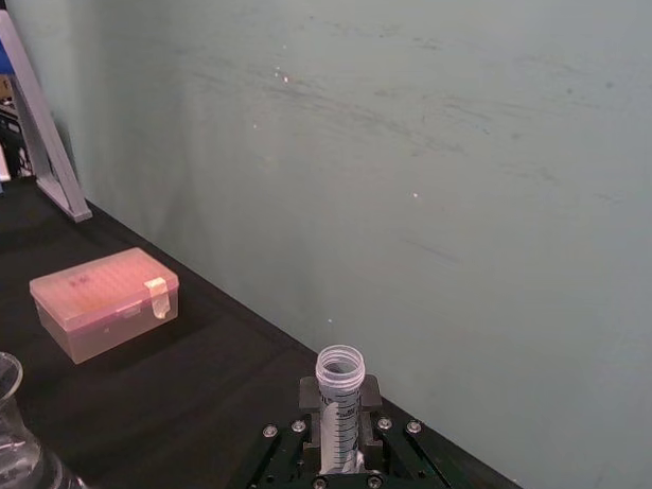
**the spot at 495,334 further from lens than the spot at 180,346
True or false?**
true

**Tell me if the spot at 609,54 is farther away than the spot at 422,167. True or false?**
false

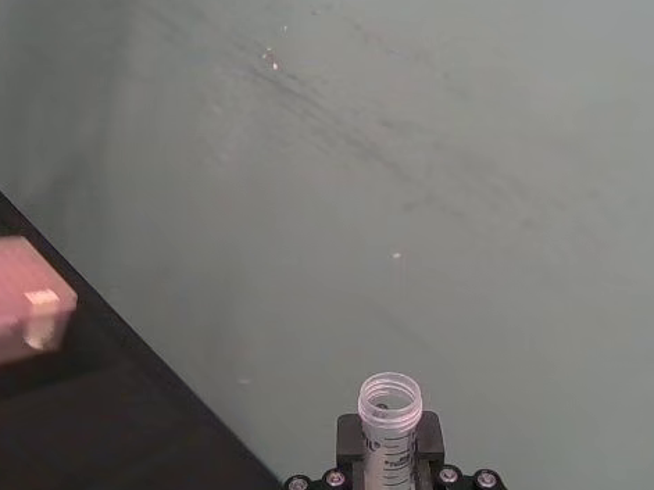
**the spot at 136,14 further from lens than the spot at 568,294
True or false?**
true

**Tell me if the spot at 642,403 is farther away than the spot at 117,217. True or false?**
false

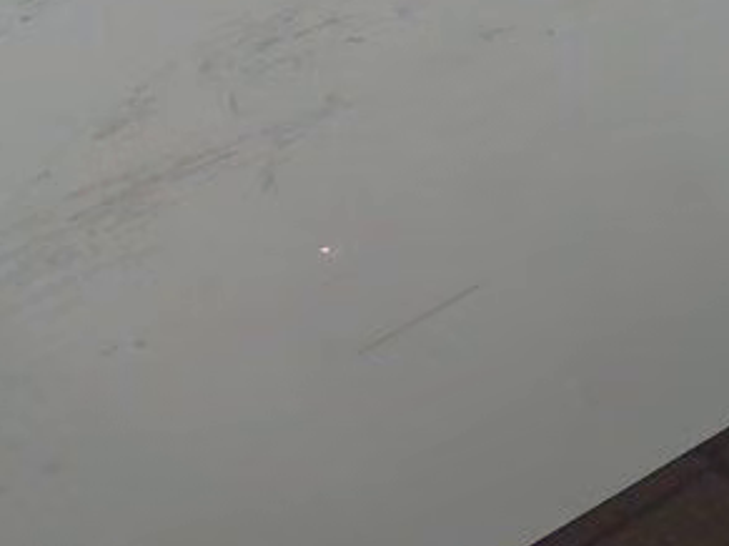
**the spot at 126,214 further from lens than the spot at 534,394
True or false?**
false

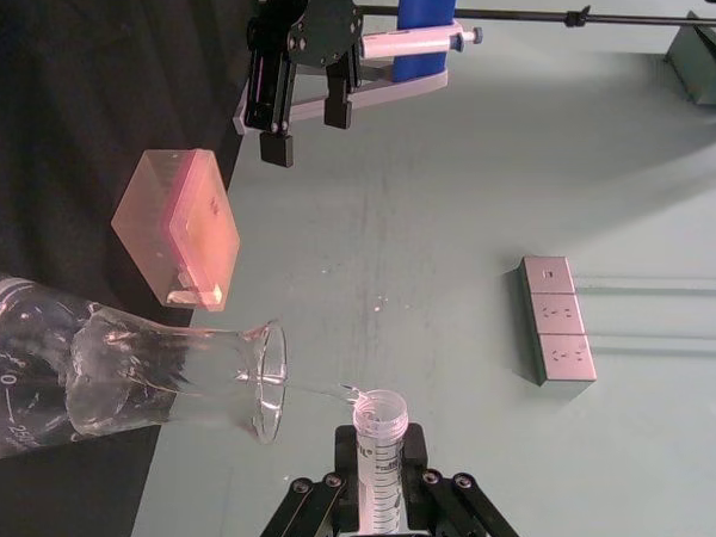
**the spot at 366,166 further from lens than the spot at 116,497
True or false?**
true

